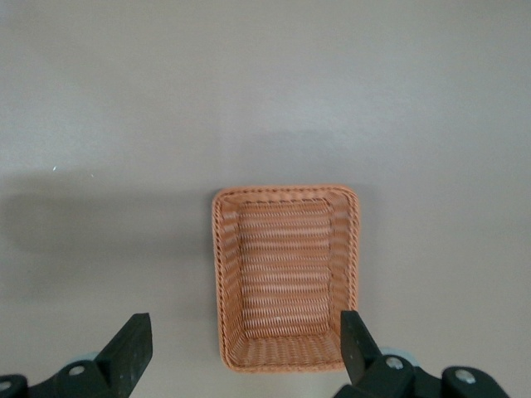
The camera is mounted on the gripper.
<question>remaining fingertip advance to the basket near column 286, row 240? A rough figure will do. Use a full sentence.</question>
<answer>Projected onto the approach axis, the distance from the fingertips to the basket near column 286, row 240 comes to 43 centimeters.</answer>
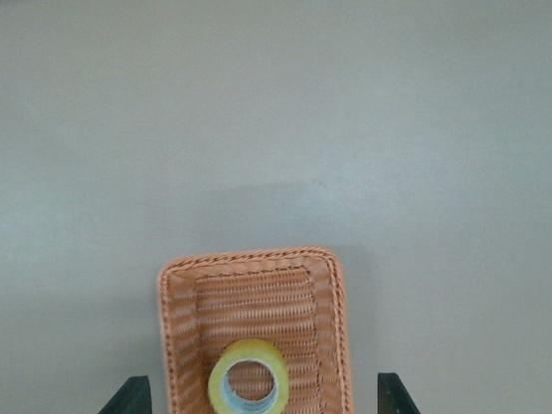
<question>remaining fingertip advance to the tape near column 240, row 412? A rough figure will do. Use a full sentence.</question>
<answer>Projected onto the approach axis, the distance from the fingertips to the tape near column 240, row 412 comes to 34 centimeters.</answer>
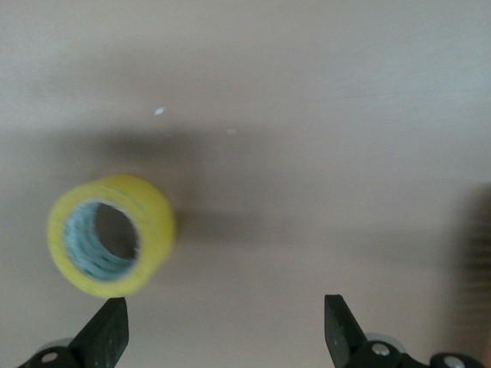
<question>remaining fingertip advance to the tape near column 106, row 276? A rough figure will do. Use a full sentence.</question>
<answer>Projected onto the approach axis, the distance from the fingertips to the tape near column 106, row 276 comes to 14 centimeters.</answer>
